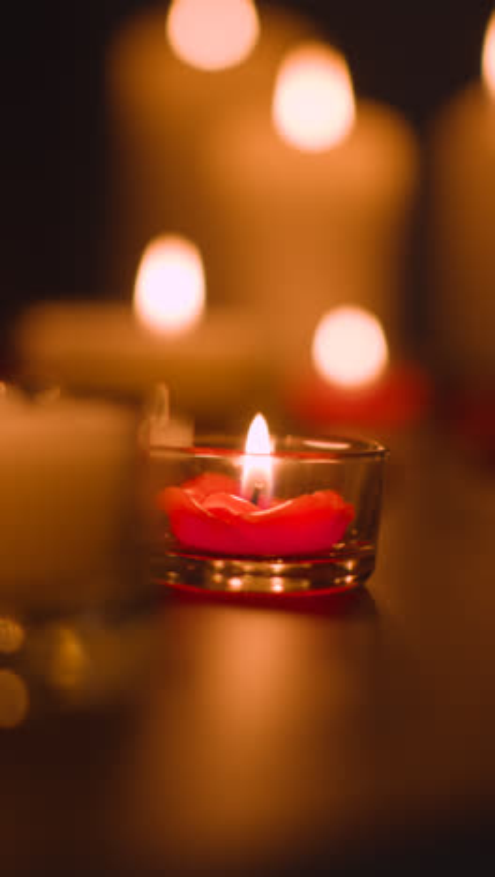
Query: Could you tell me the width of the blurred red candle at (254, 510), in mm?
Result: 44 millimetres.
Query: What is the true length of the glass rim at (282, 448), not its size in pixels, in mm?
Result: 58 millimetres.
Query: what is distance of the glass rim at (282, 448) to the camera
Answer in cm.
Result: 37.9 centimetres.
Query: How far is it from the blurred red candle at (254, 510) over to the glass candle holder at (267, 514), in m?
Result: 0.005 metres.
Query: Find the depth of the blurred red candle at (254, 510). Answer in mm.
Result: 345 millimetres.
